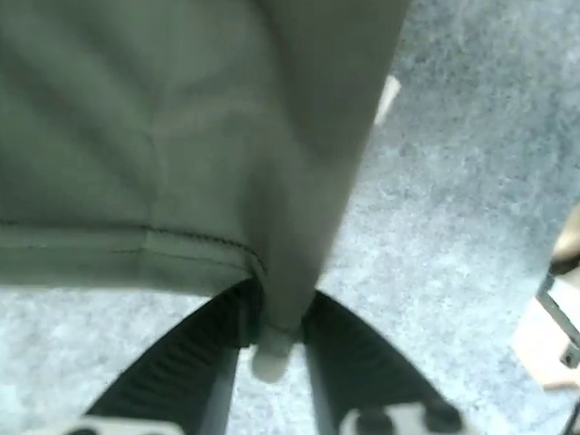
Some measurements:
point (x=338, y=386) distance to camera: 8.9 cm.
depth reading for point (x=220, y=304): 11.8 cm.
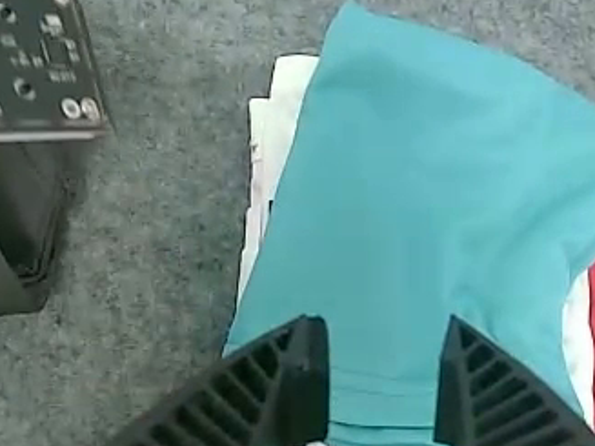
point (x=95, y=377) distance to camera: 30.8 cm.
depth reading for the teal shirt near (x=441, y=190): 31.6 cm.
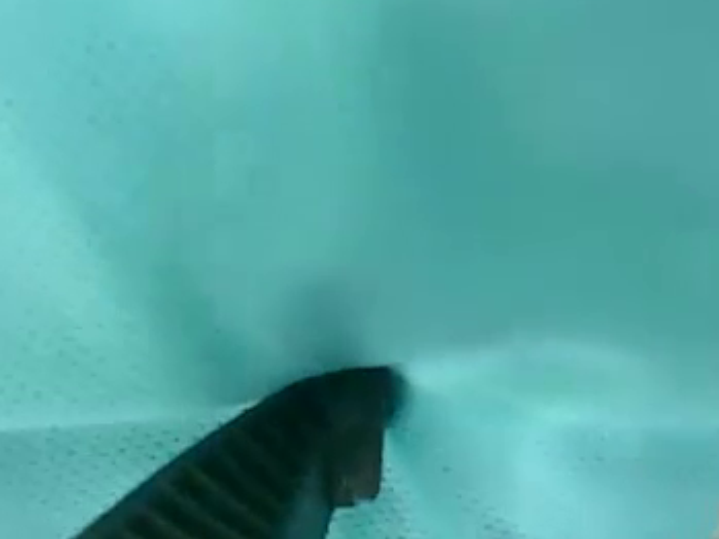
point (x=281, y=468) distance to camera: 10.8 cm.
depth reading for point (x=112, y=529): 9.4 cm.
